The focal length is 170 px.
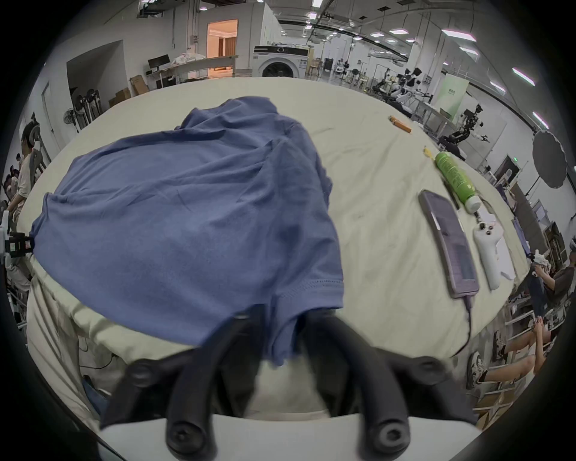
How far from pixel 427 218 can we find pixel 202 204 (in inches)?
11.29

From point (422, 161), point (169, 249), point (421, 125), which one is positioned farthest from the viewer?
point (421, 125)

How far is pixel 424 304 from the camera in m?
0.126

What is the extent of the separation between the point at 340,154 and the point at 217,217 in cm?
20.3

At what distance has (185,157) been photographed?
0.667 feet

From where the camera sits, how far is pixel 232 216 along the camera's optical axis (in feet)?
0.492

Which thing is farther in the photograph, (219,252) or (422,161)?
(422,161)

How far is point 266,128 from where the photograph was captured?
0.243 metres

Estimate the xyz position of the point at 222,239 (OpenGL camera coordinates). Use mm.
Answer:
(-57, -7, -140)

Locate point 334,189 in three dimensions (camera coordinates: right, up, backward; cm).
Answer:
(5.4, 4.9, -19.3)

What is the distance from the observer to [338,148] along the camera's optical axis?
249mm

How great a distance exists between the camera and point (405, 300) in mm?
128

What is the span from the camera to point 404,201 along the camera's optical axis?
19.9 centimetres

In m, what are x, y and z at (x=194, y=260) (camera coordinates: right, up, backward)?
(-0.079, -0.025, -0.128)

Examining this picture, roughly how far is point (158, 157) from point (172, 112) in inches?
10.45

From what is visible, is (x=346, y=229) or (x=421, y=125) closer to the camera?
(x=346, y=229)

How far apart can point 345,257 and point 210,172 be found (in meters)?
0.172

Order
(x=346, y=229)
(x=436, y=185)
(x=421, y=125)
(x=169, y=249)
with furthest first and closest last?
(x=421, y=125) → (x=436, y=185) → (x=346, y=229) → (x=169, y=249)

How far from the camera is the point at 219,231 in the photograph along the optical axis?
14.4cm

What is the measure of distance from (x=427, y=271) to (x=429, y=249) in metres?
0.033

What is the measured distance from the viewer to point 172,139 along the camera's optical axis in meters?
0.226

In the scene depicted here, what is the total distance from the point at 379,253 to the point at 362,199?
0.070 m

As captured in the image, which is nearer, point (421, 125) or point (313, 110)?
point (313, 110)
